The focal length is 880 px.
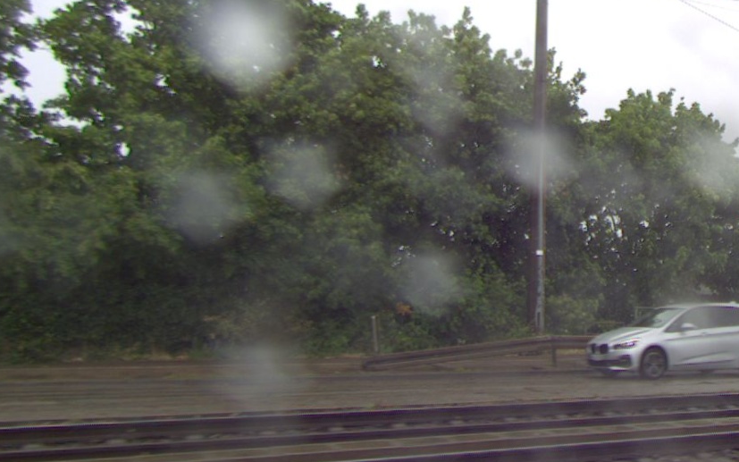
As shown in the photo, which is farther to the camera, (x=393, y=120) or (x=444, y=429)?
(x=393, y=120)

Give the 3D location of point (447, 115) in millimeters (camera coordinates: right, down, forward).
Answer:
(2358, -3321, 26760)

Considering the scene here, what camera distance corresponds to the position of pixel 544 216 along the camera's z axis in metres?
26.6

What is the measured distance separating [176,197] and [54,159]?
11.1 ft

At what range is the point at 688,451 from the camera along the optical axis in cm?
766

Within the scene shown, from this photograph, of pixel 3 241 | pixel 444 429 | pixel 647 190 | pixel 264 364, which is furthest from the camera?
pixel 647 190

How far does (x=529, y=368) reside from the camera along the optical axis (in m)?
19.7

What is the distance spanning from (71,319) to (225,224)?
4.16 m

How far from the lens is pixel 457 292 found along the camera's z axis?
954 inches

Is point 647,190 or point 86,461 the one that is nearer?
point 86,461

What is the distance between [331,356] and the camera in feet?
74.3

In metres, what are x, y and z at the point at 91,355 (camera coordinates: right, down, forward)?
(-5.99, 2.69, 21.25)

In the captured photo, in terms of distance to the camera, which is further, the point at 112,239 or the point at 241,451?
the point at 112,239

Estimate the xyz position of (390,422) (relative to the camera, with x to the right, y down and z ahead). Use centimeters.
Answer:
(24, 206, 997)

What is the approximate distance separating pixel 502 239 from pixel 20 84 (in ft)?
51.0

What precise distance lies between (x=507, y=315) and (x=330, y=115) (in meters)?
7.40

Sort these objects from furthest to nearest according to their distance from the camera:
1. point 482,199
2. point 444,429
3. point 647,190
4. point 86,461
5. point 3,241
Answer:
point 647,190, point 482,199, point 3,241, point 444,429, point 86,461

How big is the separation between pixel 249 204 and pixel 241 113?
3055mm

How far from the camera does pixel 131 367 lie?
2096cm

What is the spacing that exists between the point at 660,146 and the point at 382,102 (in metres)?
10.2

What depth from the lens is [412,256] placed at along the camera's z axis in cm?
2467

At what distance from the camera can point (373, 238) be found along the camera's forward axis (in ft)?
79.6

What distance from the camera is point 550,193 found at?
2675 centimetres
